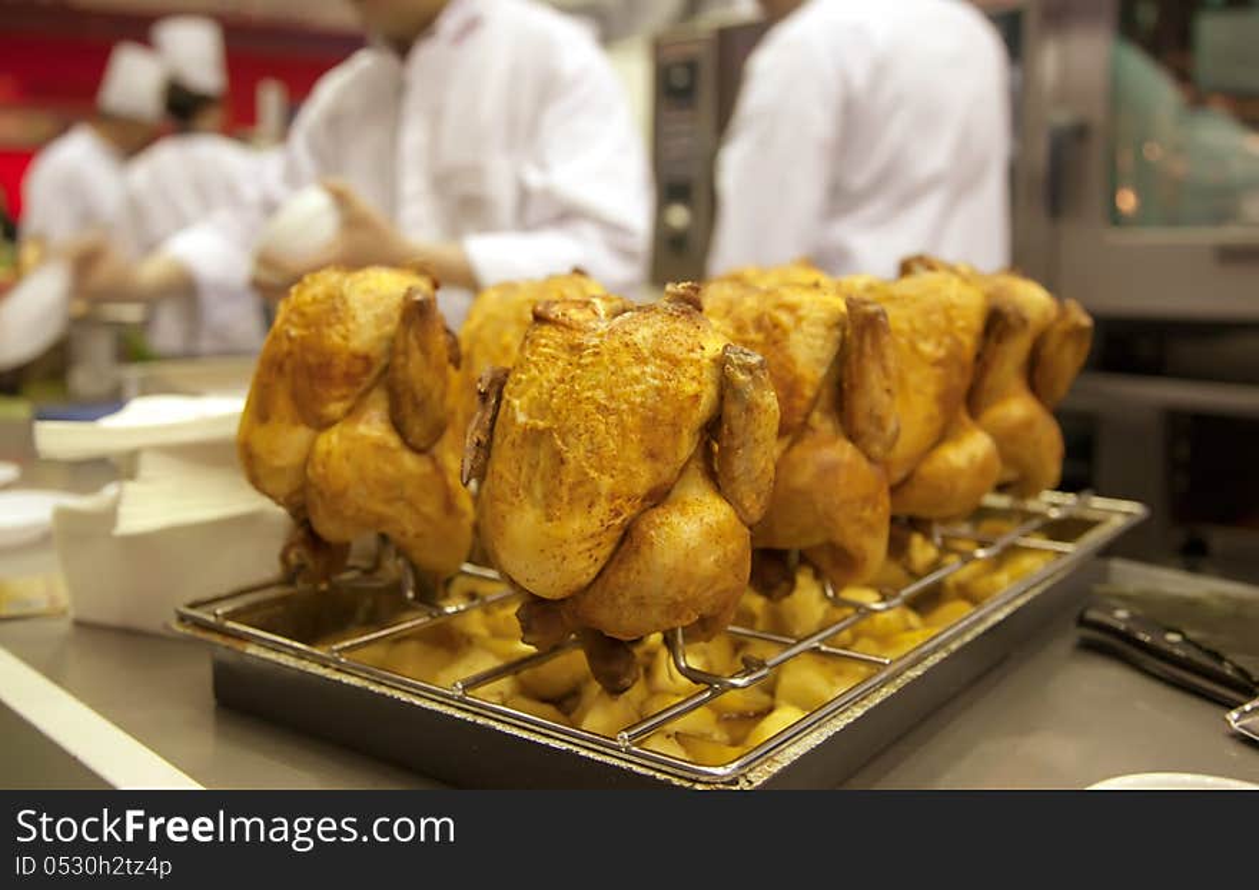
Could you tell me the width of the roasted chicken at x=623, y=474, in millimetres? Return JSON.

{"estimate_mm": 182}

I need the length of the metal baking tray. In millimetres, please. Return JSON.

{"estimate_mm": 550}

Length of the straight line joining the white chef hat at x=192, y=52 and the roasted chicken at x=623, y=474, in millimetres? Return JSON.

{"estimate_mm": 3159}

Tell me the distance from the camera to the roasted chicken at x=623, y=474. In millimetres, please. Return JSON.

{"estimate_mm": 1113}

